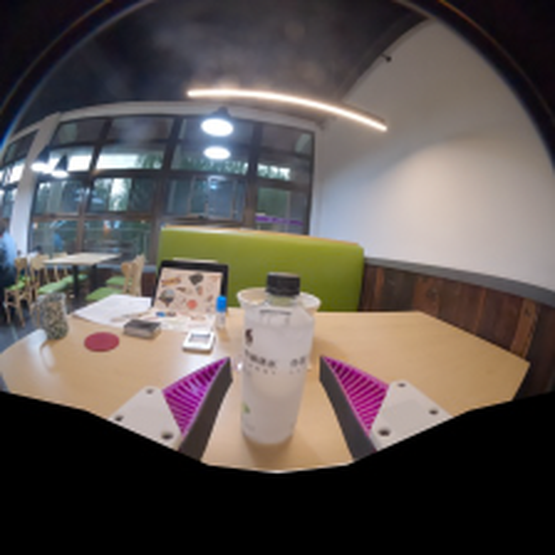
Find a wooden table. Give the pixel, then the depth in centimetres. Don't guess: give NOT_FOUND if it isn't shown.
<422, 348>, 47 cm
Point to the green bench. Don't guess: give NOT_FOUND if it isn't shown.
<273, 256>
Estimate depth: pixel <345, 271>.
About 136 cm.
